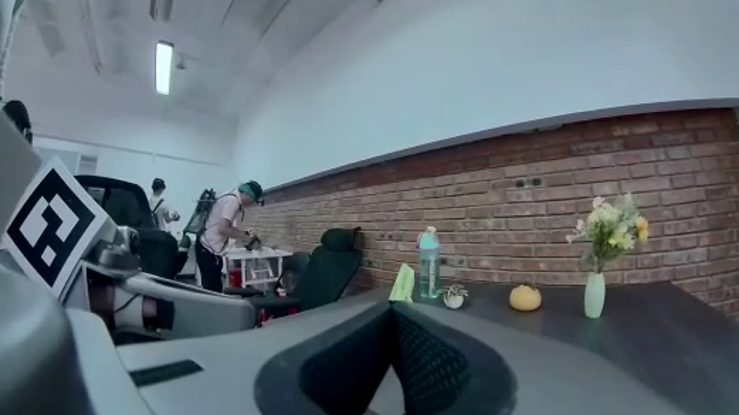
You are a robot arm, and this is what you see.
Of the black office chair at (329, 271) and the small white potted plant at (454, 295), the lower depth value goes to the small white potted plant.
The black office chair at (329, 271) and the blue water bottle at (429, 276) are 71.9 centimetres apart.
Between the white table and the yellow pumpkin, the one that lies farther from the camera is the white table.
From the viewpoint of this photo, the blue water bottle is 78.0 centimetres away.
